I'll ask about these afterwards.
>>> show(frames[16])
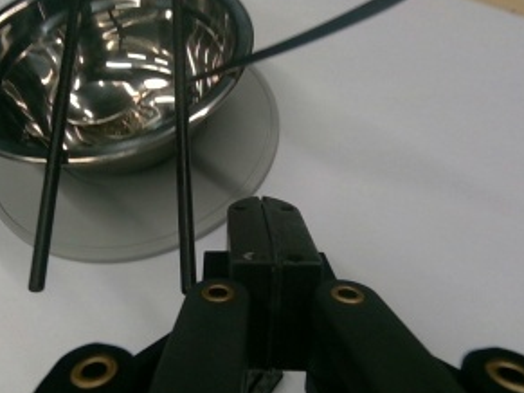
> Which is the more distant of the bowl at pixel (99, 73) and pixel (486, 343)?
The bowl at pixel (99, 73).
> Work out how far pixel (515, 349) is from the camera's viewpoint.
15.5 cm.
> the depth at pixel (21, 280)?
16.3 cm.
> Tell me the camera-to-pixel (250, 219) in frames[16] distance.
9.5 cm.
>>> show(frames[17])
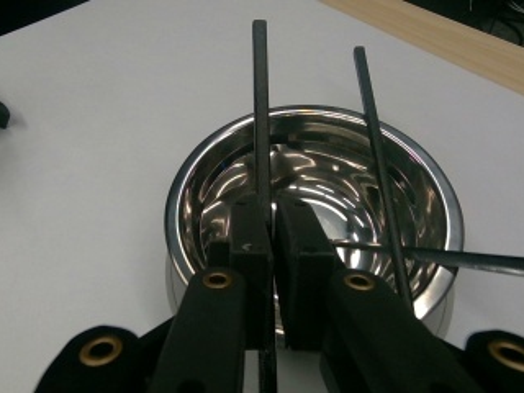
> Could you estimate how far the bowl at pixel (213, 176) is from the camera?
20.1 cm.
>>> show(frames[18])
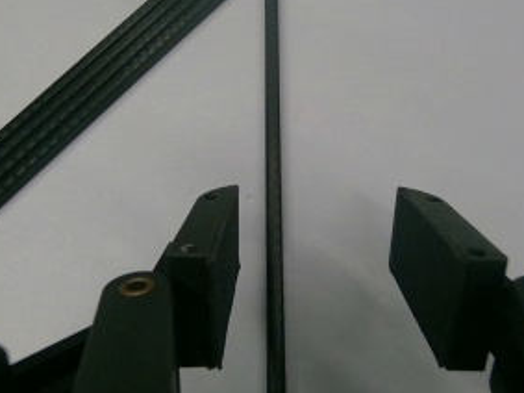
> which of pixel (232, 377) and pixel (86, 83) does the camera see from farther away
Pixel (86, 83).
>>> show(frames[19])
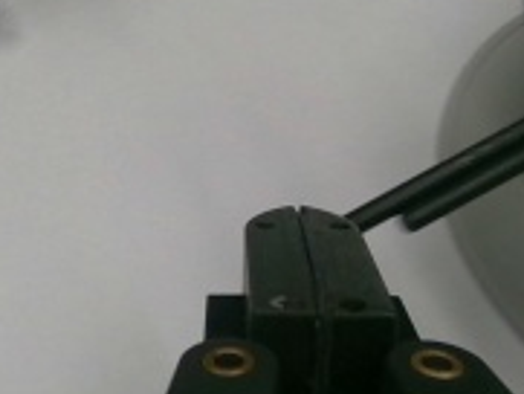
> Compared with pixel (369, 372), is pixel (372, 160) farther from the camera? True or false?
True.
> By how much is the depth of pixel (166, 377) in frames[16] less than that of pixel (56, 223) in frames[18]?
8.6 cm.
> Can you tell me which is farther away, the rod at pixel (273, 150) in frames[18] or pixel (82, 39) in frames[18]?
Pixel (82, 39) in frames[18].
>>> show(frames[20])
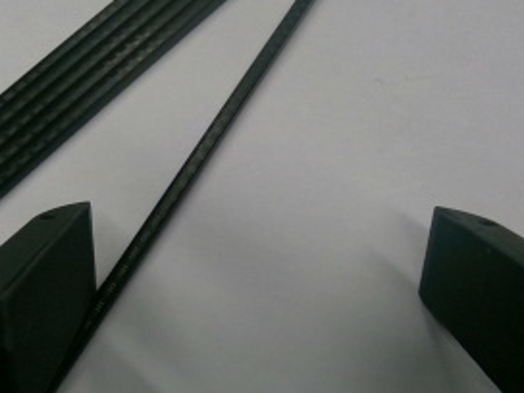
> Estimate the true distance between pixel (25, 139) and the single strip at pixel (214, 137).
5.5 cm.
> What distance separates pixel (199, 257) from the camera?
10.9 cm.
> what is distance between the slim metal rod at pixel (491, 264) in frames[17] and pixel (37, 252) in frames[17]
24.5 cm.
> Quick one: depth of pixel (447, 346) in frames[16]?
15.4 cm.
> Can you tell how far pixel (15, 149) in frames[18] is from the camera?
14.5 cm.
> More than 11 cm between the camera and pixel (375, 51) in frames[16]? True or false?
True.
